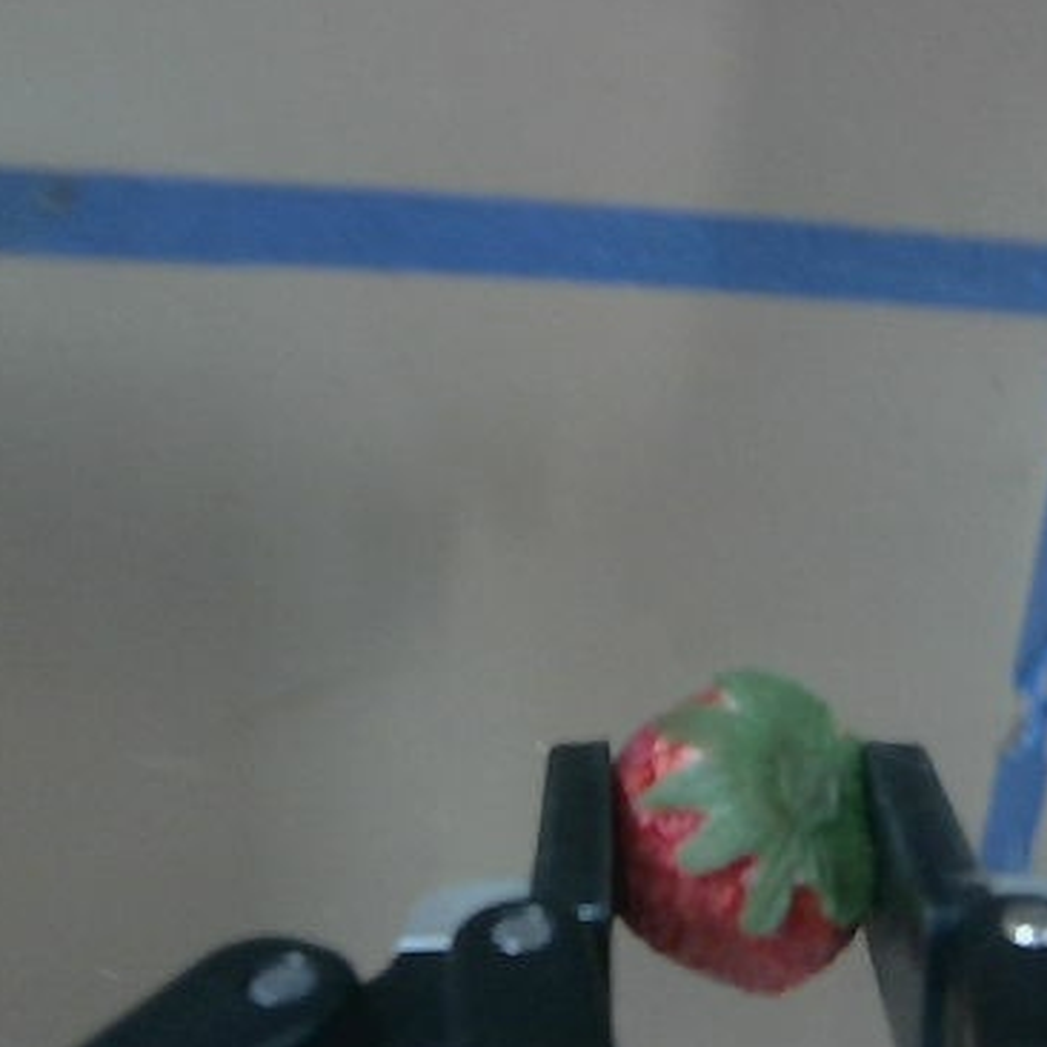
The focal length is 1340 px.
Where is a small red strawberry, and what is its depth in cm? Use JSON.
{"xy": [742, 828], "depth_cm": 13.8}
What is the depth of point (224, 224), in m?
0.160
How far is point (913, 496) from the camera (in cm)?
19.2
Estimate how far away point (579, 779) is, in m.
0.146
